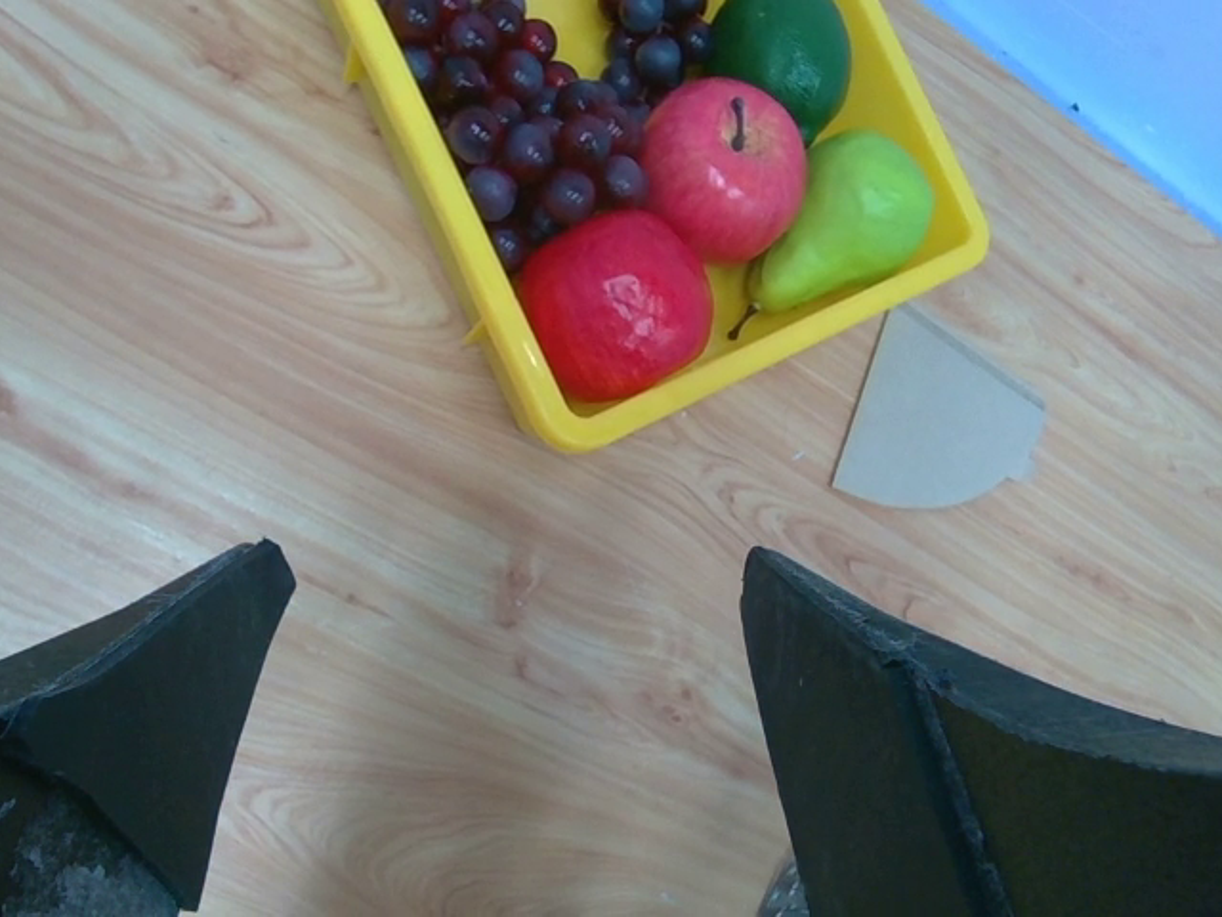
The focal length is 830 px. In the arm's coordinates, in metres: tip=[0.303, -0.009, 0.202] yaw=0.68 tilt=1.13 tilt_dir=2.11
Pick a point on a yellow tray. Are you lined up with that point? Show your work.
Yellow tray: at (886, 106)
Spot straight below the gripper: (362, 606)
Gap right in the picture ≈ 0.227 m
Gap up in the picture ≈ 0.236 m
Picture right, in the arm's axes = (cos(yaw), sin(yaw)) = (cos(0.68), sin(0.68)) = (0.778, 0.629)
Picture up, in the arm's axes = (-sin(yaw), cos(yaw)) = (-0.629, 0.778)
Move = gap right × picture right + gap up × picture up = 0.227 × (0.778, 0.629) + 0.236 × (-0.629, 0.778) = (0.028, 0.326) m
New position = tip + move = (0.303, -0.009) + (0.028, 0.326) = (0.331, 0.317) m
Distance to move = √(0.028² + 0.326²) = 0.327 m
Lined up (within 0.02 m)? 0.327 ≥ 0.02, so no
